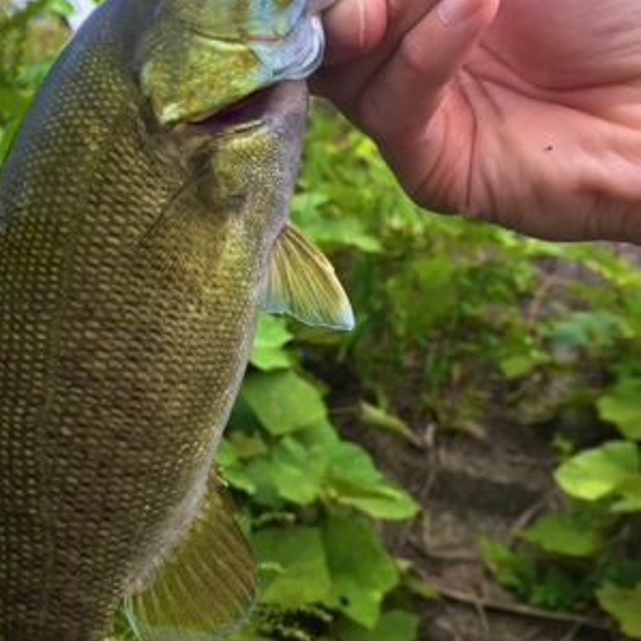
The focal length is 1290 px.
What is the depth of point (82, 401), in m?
0.43
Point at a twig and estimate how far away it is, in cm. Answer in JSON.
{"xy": [517, 607], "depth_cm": 91.5}
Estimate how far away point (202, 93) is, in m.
0.44
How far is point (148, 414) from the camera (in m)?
0.43
